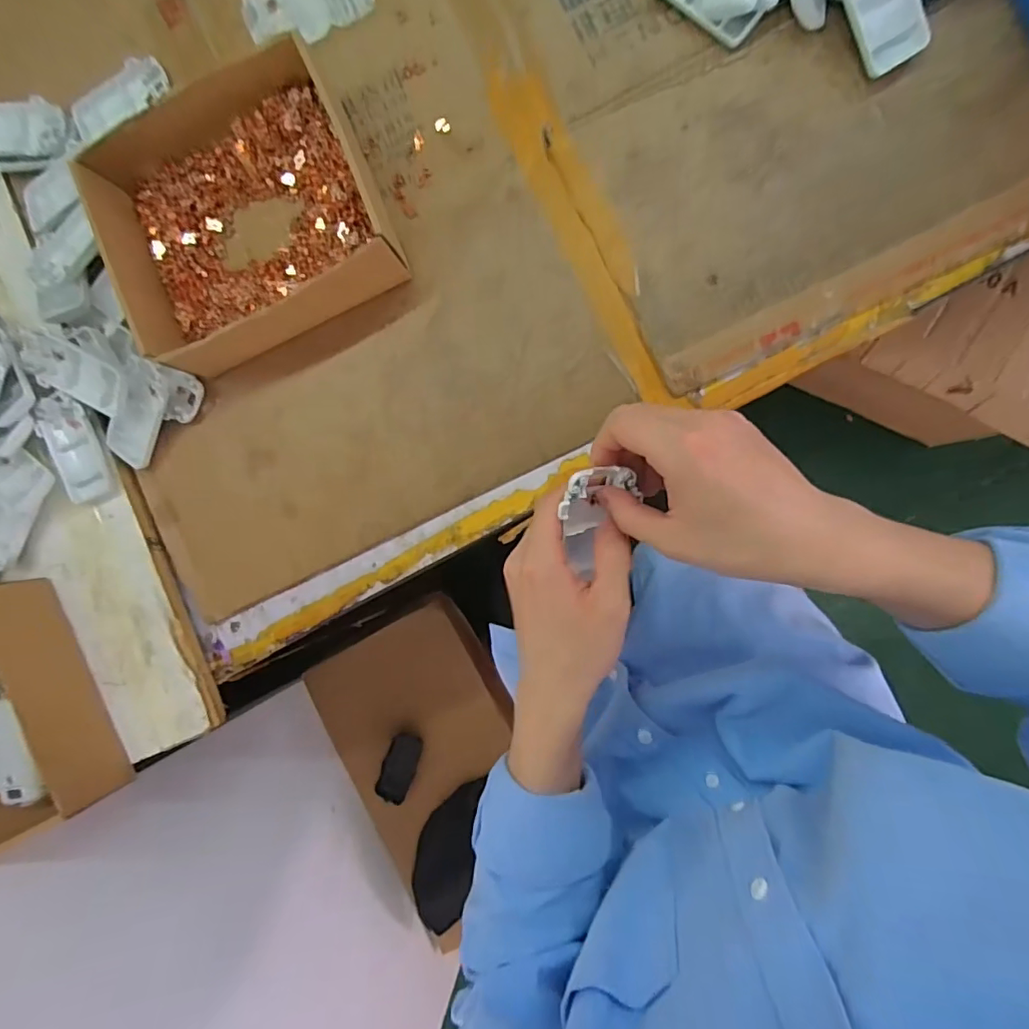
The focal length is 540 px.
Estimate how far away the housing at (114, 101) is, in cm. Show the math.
Opposite edges: (75, 133), (163, 67)
Real size ≈ 9.8 cm
Size in the image = √((163 − 75)² + (133 − 67)²) = 110 px
Distance = focal length × real size ÷ size in the image = 540 × 9.8 ÷ 110 = 48.1 cm
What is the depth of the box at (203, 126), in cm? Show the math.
Opposite edges: (111, 281), (364, 155)
Real size ≈ 23.2 cm
Size in the image = √((364 − 111)² + (281 − 155)²) = 283 px
Distance = focal length × real size ÷ size in the image = 540 × 23.2 ÷ 283 = 44.3 cm
